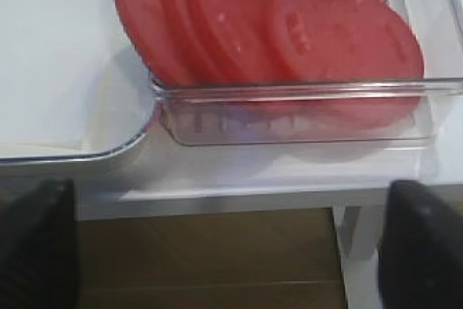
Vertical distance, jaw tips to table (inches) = 6
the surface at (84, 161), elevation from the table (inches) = 1
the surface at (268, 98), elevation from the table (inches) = 2
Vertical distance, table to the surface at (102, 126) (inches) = 0
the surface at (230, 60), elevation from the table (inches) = 2
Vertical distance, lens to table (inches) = 10
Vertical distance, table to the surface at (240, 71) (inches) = 2
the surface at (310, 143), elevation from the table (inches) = 0
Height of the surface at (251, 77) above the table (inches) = 2
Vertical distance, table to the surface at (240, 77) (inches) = 2
